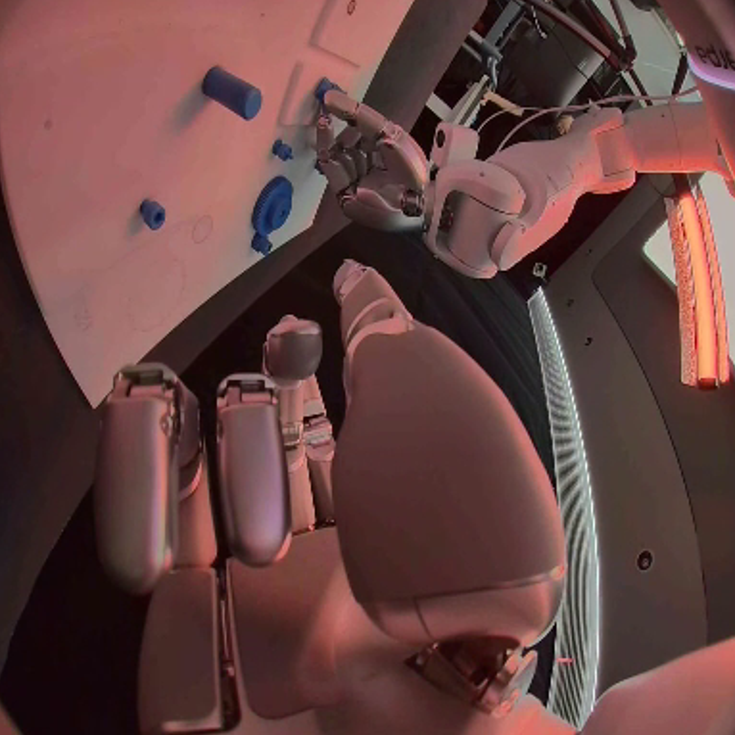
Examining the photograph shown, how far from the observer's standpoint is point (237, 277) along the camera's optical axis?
310mm

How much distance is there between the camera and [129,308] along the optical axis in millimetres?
151

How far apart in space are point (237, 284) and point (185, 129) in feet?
0.721

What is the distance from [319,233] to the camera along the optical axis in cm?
51.8

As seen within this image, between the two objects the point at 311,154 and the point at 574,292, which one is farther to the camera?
the point at 574,292

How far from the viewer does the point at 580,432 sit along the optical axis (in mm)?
1255

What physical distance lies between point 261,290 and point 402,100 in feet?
1.338

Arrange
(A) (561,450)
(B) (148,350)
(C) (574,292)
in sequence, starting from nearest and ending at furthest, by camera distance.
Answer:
(B) (148,350) → (A) (561,450) → (C) (574,292)

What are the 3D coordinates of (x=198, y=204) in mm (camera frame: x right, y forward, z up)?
(-138, 169, 109)

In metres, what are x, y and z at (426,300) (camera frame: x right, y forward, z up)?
(0.267, 1.128, 0.242)

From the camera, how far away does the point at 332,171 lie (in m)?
0.261

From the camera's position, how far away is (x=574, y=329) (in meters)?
1.751

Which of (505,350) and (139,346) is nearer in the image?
(139,346)

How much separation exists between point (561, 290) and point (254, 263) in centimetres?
283.6

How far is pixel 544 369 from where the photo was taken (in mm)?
1768

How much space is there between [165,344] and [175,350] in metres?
0.027

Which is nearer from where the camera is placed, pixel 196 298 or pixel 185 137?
pixel 185 137

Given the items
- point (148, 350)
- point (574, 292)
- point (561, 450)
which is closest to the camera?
point (148, 350)

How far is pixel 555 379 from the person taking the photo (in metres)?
1.622

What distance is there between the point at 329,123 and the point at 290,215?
13.4 cm

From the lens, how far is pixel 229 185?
0.191 metres

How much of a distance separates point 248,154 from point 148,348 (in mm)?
176

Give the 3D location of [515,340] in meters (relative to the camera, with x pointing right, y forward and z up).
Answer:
(1.048, 1.658, 0.155)
